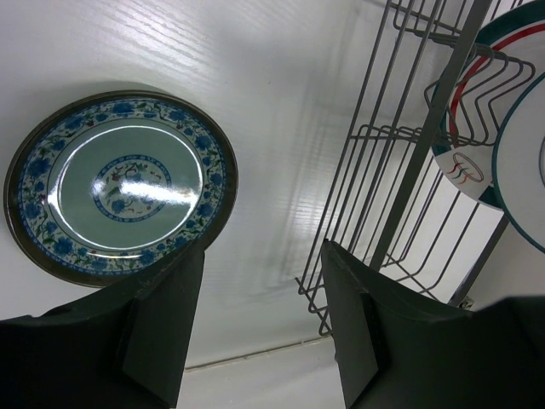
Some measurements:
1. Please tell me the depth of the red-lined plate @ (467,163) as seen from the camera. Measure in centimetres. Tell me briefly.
The camera is separated from the red-lined plate @ (467,163) by 36 cm.
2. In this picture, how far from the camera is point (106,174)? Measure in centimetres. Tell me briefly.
The camera sees point (106,174) at a depth of 22 cm.
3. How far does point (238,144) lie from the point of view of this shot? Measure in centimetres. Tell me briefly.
Point (238,144) lies at roughly 27 cm from the camera.
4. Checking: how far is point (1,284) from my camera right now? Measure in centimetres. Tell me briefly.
The camera sees point (1,284) at a depth of 22 cm.
